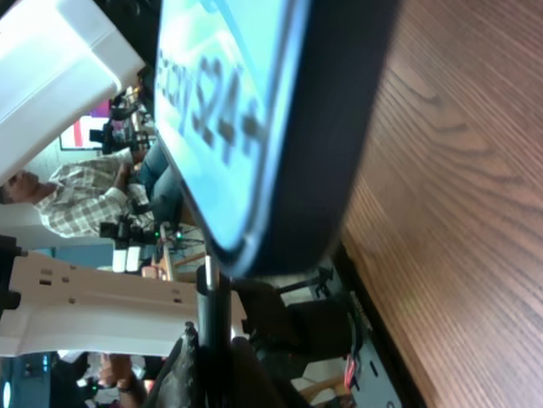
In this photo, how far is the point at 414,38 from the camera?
1.262ft

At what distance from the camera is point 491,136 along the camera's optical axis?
320 mm

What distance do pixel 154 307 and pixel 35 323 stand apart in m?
0.08

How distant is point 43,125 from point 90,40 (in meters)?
0.05

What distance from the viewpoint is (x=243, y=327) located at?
0.34 meters

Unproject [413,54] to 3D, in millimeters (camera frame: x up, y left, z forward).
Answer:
(138, -129, 387)

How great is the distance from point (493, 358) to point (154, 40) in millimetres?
327

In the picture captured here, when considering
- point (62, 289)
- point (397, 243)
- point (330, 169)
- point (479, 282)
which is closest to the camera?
point (330, 169)

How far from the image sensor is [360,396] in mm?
422

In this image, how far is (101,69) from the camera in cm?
17.8

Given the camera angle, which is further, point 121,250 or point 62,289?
point 121,250

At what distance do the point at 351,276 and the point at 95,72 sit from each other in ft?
1.21

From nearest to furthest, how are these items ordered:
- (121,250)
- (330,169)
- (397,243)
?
(330,169) < (397,243) < (121,250)

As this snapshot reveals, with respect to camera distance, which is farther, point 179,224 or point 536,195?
point 179,224

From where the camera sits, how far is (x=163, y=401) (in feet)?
0.20

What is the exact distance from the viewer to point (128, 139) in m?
2.29

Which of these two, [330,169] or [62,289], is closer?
[330,169]

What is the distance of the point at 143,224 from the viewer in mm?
1812

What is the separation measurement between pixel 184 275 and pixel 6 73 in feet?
5.24

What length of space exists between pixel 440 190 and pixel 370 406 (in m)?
0.22

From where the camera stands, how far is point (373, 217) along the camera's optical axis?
44.4cm

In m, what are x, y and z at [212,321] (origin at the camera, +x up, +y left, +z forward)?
(-0.024, 0.012, 0.082)

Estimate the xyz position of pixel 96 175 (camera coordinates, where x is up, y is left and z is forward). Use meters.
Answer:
(0.143, 0.882, 1.930)
